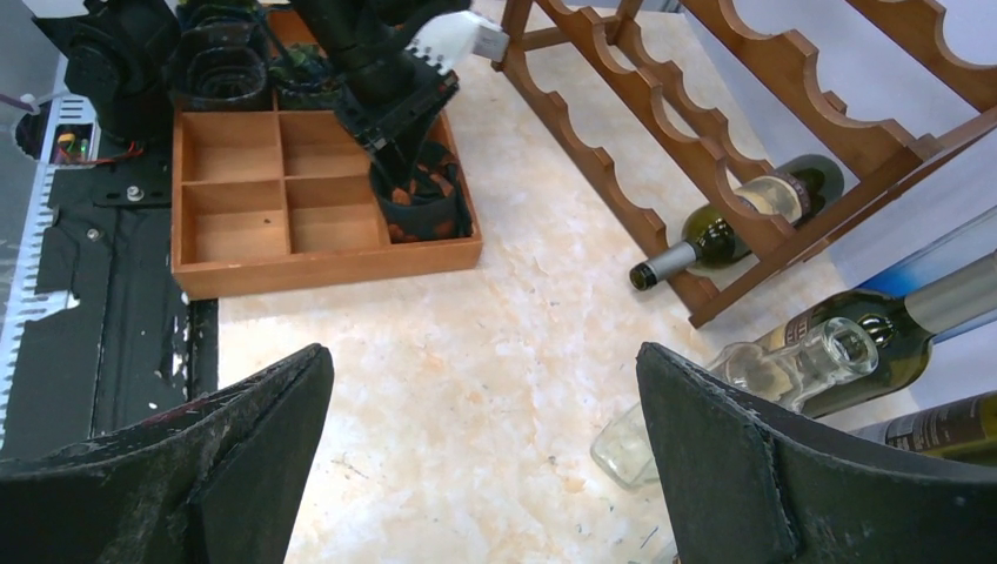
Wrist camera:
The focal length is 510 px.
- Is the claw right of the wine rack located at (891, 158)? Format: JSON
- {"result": false}
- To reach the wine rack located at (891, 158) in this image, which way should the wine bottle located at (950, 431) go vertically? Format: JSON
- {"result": "up"}
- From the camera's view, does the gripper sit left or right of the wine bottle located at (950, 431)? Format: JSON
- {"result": "left"}
